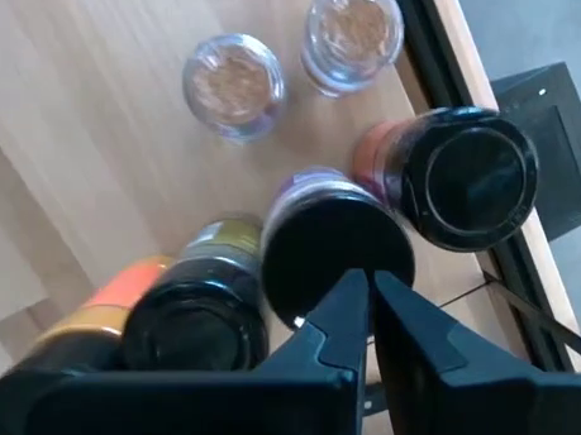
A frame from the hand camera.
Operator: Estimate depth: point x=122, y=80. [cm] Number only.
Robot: 20.8
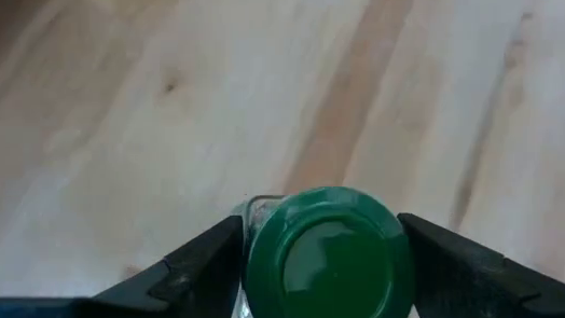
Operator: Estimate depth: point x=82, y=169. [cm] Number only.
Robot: 17.1
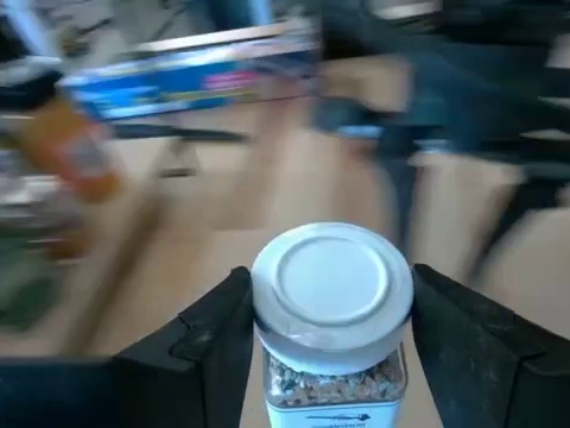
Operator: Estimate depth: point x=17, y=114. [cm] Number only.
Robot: 27.1
